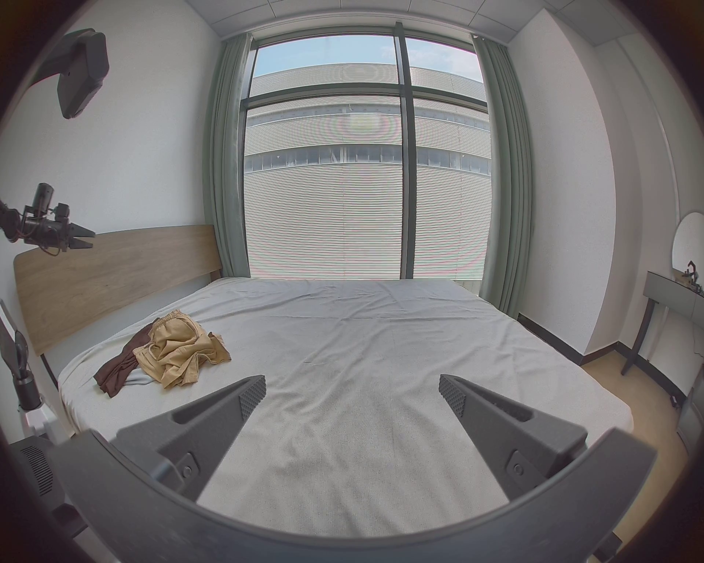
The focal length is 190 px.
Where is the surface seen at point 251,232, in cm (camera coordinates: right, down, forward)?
(-88.5, -43.8, 153.4)

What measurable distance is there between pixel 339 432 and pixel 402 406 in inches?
5.95

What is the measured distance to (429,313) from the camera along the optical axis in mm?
851

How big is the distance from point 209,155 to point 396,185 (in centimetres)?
162.8

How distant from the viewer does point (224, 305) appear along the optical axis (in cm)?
92.8

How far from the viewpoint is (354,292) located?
3.802 ft

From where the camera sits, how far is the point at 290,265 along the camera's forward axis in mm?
1604

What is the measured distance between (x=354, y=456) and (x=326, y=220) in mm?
1513

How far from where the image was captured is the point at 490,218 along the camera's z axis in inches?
53.63

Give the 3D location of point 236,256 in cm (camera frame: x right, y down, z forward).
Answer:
(-97.7, -21.2, 145.6)

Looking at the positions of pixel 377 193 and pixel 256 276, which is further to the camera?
pixel 256 276

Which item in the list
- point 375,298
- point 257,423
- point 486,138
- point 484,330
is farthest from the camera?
point 486,138

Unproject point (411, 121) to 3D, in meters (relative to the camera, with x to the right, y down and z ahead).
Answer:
(0.467, -1.252, 1.170)

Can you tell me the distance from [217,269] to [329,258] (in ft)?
3.241

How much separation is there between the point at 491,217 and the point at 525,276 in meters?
0.605

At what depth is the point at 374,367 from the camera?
1.686 feet

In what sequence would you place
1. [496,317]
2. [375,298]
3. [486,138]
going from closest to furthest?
1. [496,317]
2. [375,298]
3. [486,138]

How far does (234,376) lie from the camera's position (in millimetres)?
463

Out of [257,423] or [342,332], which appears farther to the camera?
[342,332]

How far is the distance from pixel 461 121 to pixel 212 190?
2.203m

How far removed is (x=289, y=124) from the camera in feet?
4.305

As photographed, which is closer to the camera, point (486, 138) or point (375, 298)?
point (375, 298)

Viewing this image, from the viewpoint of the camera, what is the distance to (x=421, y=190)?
1.354 metres
